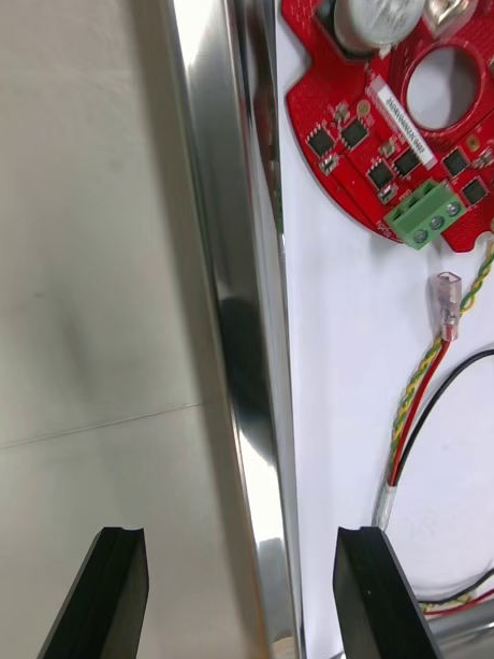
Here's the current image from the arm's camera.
**Question:** Could you tell me how far apart the round red circuit board at (402, 119) and point (237, 592) really are, in centimetres? Digits only.
**Answer:** 18.4

**Question:** the round red circuit board at (402, 119) or point (483, 533) nearer to camera
**Answer:** round red circuit board at (402, 119)

**Question:** I want to know how far point (41, 640) is from the camera. (Unit: centimetres) Digits only.
**Answer:** 15.8

**Question:** Is it more than 7.8cm from the camera to point (203, 304)? Answer yes or no.
**Answer:** yes

**Question:** Pick the nearer of point (369, 347) and point (237, 592).
**Answer:** point (369, 347)

**Question:** point (447, 512) further from lens than point (221, 232)
Answer yes or no.
**Answer:** yes

